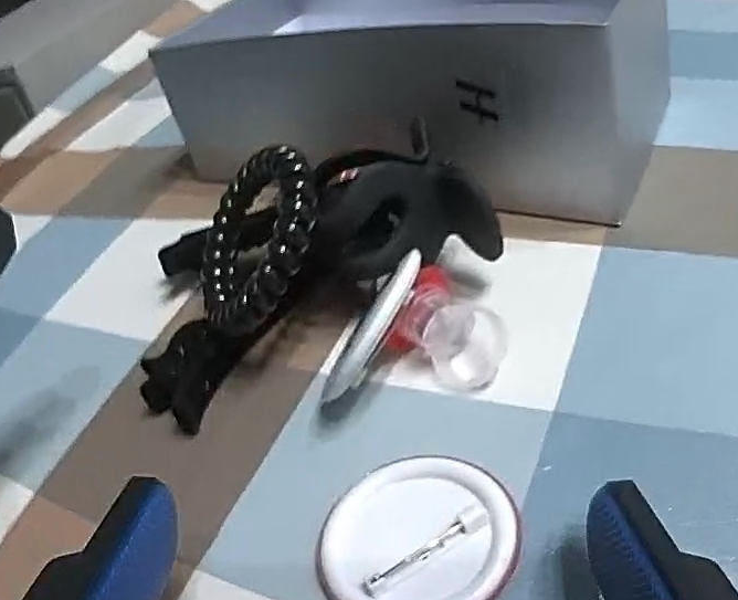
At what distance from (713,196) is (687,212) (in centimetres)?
1.4

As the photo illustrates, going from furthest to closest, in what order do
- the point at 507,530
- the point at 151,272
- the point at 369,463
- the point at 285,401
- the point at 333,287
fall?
the point at 151,272 → the point at 333,287 → the point at 285,401 → the point at 369,463 → the point at 507,530

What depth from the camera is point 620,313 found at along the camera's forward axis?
170mm

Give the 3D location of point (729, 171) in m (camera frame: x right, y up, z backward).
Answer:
(0.121, 0.044, -0.204)

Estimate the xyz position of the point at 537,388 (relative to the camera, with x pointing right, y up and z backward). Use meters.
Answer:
(0.040, -0.021, -0.159)

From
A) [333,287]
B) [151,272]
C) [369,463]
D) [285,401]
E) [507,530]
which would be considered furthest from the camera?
[151,272]

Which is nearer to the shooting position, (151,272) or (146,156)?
(151,272)

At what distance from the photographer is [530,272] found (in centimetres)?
19.1

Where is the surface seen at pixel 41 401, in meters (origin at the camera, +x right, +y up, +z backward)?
(-0.107, -0.033, -0.203)

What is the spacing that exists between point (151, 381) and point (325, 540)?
0.075 m

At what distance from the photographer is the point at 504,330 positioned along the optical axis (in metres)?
0.170

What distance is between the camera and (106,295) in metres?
0.240

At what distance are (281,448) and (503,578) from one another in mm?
66

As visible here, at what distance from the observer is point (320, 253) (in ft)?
0.560

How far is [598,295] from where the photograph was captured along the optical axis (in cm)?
17.7

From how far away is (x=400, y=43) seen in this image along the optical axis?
19.2cm

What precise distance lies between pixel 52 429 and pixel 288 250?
0.322ft

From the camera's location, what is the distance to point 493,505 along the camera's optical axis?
0.441ft

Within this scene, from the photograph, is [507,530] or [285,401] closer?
[507,530]

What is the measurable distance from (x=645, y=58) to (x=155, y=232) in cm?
19.7

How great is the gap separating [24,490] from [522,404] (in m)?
0.140

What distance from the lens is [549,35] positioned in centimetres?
16.7

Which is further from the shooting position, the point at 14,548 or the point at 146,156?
the point at 146,156
